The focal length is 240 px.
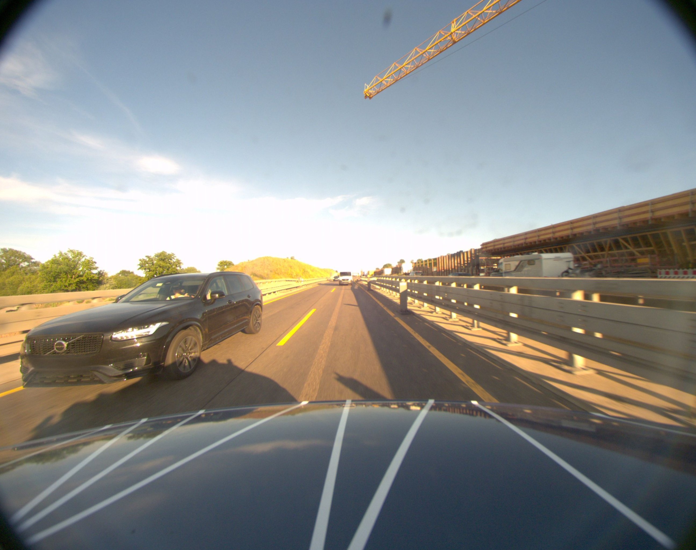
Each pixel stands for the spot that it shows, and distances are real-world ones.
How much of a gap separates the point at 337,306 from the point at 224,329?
8.07 metres

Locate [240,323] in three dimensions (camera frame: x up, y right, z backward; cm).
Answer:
(-111, -265, -599)

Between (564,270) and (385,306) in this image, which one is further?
(564,270)

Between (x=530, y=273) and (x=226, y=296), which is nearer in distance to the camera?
(x=226, y=296)

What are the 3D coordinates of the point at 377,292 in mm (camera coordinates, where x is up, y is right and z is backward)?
(-1211, 2380, -20439)

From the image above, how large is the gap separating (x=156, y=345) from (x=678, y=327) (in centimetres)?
1083

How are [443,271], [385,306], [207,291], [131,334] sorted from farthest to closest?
1. [443,271]
2. [385,306]
3. [207,291]
4. [131,334]

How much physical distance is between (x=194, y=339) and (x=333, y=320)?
5.26m

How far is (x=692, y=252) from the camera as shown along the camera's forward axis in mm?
15344

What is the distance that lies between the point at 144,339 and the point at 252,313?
3.02m

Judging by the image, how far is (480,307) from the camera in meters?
5.45

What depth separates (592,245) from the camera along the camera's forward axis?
23758 mm

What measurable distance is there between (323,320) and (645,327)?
9.00m

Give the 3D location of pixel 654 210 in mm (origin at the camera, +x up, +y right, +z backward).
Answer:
(4165, 18837, -15080)

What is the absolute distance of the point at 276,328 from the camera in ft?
26.8

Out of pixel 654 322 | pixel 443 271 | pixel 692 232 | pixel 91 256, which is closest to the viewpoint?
pixel 654 322

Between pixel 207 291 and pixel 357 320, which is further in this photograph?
pixel 357 320

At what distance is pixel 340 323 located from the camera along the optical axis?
28.1 feet

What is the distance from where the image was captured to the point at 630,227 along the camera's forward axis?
53.9ft

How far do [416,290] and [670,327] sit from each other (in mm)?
6710

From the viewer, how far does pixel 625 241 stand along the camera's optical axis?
816 inches

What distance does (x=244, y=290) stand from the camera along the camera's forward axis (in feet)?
21.5

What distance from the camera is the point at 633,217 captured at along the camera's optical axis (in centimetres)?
1623
